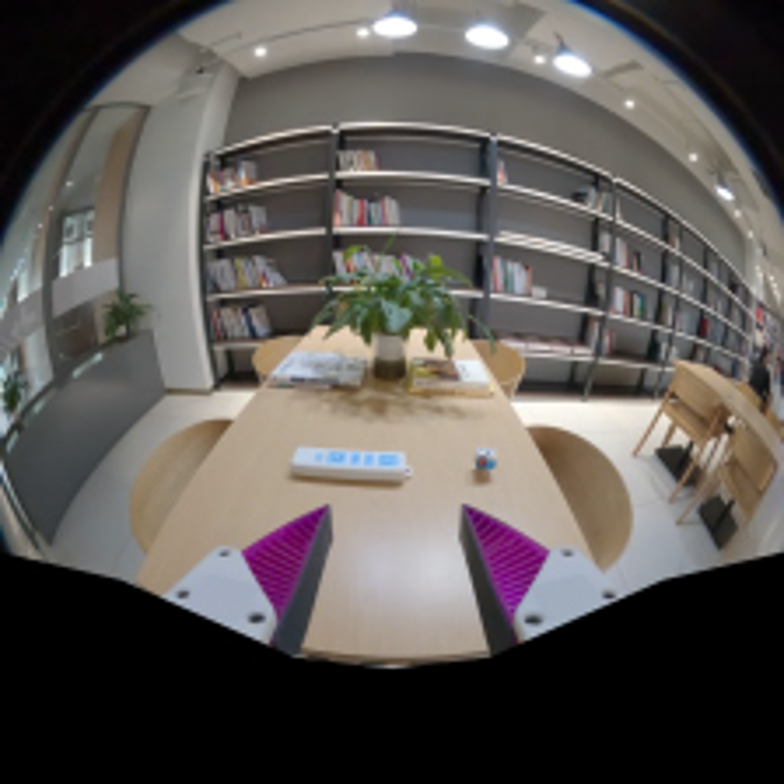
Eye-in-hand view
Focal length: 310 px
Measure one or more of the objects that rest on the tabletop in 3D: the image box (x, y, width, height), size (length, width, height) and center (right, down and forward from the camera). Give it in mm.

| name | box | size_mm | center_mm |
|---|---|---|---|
| white power strip | [290, 448, 123, 35] | [198, 50, 32] | [-71, 131, 513] |

